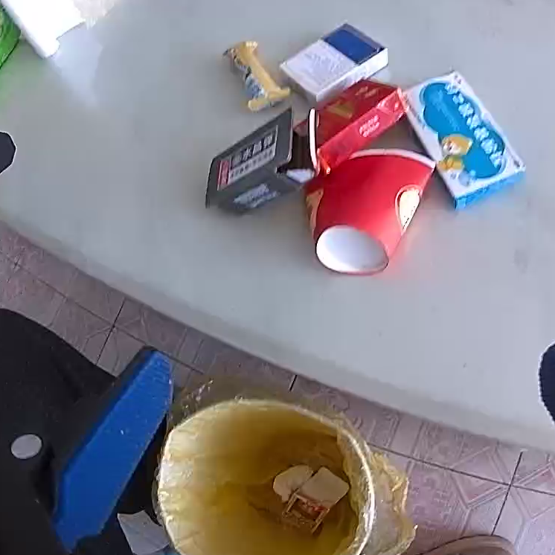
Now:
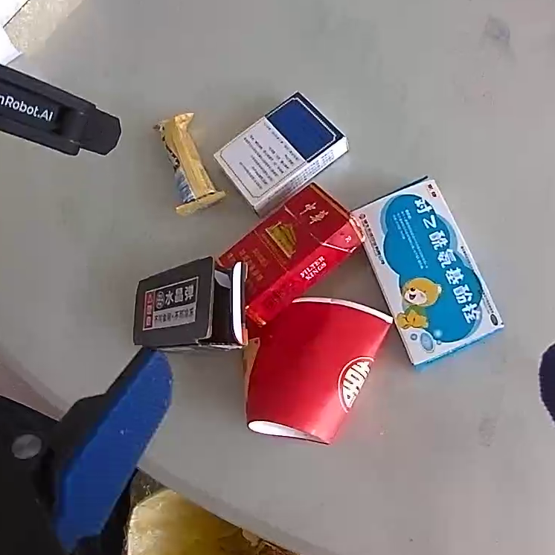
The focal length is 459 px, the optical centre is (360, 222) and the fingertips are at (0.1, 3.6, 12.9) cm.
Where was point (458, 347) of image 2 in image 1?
[490, 184]
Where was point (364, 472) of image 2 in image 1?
[417, 298]
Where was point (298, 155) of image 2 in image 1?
[350, 61]
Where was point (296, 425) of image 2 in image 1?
[361, 233]
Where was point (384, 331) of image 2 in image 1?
[428, 173]
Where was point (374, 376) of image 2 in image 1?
[422, 210]
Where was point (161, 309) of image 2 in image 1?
[238, 166]
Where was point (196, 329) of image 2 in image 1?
[275, 161]
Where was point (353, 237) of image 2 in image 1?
[400, 105]
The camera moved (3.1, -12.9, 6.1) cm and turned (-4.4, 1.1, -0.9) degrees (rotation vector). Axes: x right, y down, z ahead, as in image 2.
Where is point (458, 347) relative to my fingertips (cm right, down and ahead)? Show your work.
Match in image 1: (490, 184)
Lens distortion: small
With the camera's turn undone = (490, 184) rotated by (4.4, -1.1, 0.9) degrees = (483, 151)
Shift in y = 151 − 347 = -196 px
Pixels from centre = 151 − 222 = -71 px
Depth = (focal length × move down − pixels from centre × move ahead) ÷ shift = (459 × (-12.9) − (-71) × 6.1) ÷ (-196) = (-5921.1 − (-433.1)) ÷ (-196) = -5488 ÷ (-196) = 28.0 cm
Right of the camera ≈ 6.2 cm
Down from the camera ≈ 8.0 cm
From the fingertips = (right, down, depth) − fingertips = (6.2, 8.0, 28.0) − (0.1, 3.6, 12.9) = (6.1, 4.4, 15.1) cm
Would the fingertips close on that exact spot? no
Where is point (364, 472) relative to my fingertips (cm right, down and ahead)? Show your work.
Match in image 1: (417, 298)
Lens distortion: too large to triangulate
Depth by eye ≈ 26.1 cm
Right of the camera ≈ 0.2 cm
Down from the camera ≈ 16.0 cm
From the fingertips = (right, down, depth) − fingertips = (0.2, 16.0, 26.1) − (0.1, 3.6, 12.9) = (0.1, 12.4, 13.2) cm
Would the fingertips close on that exact spot? no
